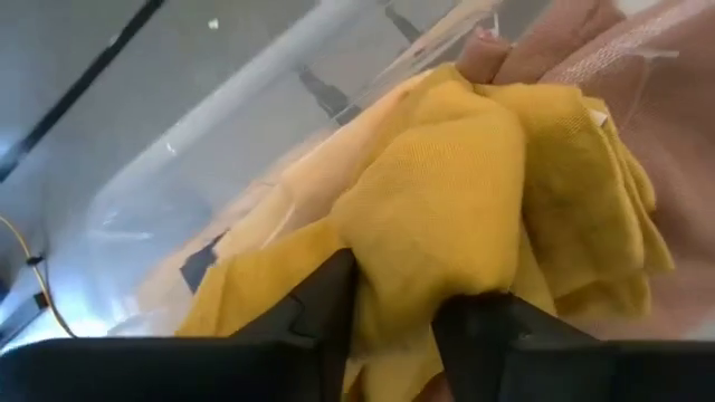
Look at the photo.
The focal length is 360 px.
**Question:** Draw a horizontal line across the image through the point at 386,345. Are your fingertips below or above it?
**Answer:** Above

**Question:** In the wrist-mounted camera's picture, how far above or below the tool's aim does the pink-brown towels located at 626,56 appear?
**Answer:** Up: 6.1 centimeters

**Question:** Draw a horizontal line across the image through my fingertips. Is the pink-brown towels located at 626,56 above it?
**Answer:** Yes

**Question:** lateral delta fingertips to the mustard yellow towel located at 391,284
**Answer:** Left: 0.3 centimeters

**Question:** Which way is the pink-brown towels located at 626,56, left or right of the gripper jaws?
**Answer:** Right

